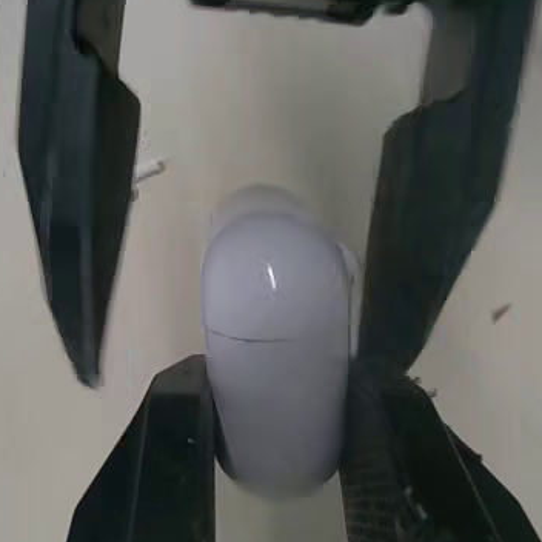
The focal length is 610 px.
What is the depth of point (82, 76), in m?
0.09
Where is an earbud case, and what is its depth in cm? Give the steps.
Position in the image: (276, 339)
Opposite edges: (206, 336), (350, 350)
Size in the image = sqrt((350 - 206)^2 + (350 - 336)^2) = 145 px
Real size ≈ 1.9 cm
Distance = focal length * real size / size in the image = 610 * 1.9 / 145 = 8.0 cm
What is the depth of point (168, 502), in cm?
6.5
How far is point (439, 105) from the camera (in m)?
0.09
